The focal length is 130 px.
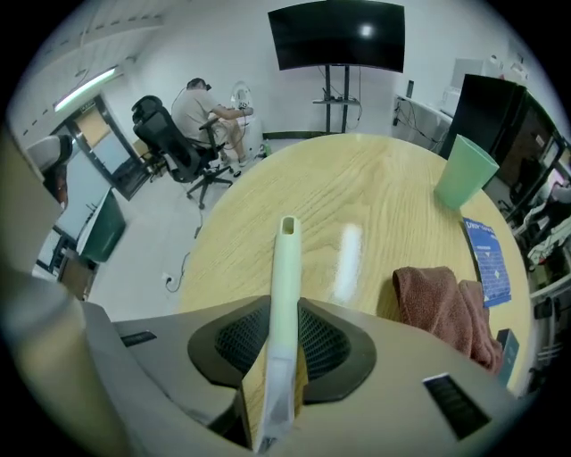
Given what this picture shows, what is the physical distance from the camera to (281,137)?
8.092ft

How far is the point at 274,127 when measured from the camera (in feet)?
7.702

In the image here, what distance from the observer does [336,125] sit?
204.4 cm

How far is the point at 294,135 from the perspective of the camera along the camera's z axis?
94.82 inches

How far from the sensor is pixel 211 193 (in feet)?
6.265

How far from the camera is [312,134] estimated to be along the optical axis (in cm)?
234.8

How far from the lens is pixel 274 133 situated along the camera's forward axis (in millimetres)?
2403
